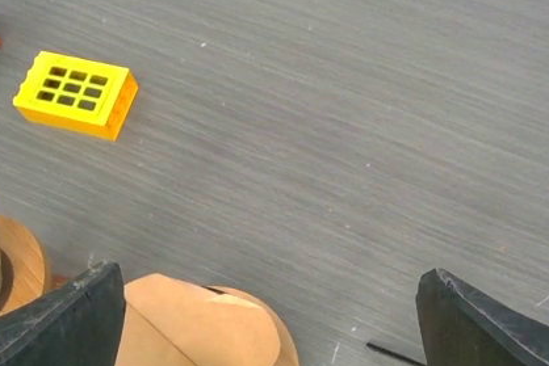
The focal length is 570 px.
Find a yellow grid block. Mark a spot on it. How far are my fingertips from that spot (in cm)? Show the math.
Where the fingertips would meet: pixel (269, 280), depth ~ 14.9 cm
Yellow grid block: pixel (76, 92), depth ~ 53.7 cm
Forward = object depth - fingertip depth = 53.7 - 14.9 = 38.8 cm
Right of the fingertips ~ -19.0 cm
Down from the fingertips ~ -13.1 cm
Total distance = sqrt(forward**2 + right**2 + down**2) = sqrt(38.8**2 + (-19.0)**2 + (-13.1)**2) = 45.1 cm
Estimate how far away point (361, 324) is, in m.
0.477
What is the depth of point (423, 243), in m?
0.499
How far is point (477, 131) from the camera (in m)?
0.536
